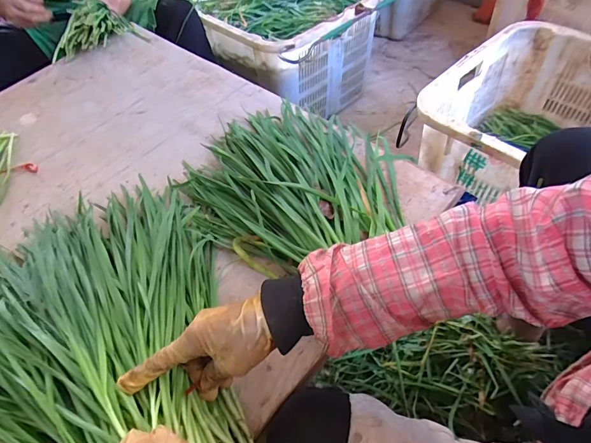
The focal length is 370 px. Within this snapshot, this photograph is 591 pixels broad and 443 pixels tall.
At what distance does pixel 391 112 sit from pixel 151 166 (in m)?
0.886

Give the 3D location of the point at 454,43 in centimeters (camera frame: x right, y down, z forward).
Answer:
(62.3, -69.8, 143.3)

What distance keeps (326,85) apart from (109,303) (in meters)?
0.914

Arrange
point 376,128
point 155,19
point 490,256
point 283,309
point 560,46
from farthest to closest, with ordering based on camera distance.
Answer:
1. point 376,128
2. point 155,19
3. point 560,46
4. point 283,309
5. point 490,256

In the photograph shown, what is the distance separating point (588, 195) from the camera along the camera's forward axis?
24.4cm

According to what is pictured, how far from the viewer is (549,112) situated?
3.061 ft

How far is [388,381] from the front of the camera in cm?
67.7

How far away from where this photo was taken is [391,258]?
1.015ft

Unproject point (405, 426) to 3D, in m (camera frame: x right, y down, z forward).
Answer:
(0.113, 0.210, 0.373)

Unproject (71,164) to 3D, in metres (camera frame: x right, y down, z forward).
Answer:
(-0.400, -0.102, 0.652)

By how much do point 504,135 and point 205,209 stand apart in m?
0.817

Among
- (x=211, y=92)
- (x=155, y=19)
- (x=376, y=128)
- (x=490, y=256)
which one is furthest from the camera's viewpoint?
(x=376, y=128)

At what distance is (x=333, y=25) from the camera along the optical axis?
3.033 ft

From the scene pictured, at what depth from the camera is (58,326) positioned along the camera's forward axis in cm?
39.2

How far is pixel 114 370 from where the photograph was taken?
35.2cm

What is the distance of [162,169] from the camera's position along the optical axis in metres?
0.624

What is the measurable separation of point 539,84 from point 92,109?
40.67 inches

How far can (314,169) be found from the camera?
0.533m

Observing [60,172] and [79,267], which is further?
[60,172]

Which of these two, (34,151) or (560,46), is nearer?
(34,151)

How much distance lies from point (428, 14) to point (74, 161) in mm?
1392

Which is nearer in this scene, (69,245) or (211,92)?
(69,245)

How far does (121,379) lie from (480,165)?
0.671 meters
